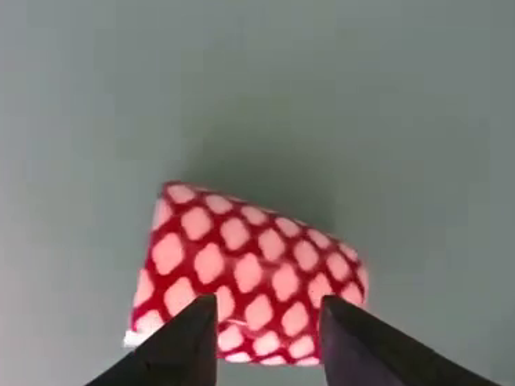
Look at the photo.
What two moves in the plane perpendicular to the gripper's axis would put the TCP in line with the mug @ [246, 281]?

You'd move 0.003 metres left and 0.028 metres down.

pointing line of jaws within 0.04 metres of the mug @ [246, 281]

yes

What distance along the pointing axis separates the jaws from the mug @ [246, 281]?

0.076 metres from the fingertips.

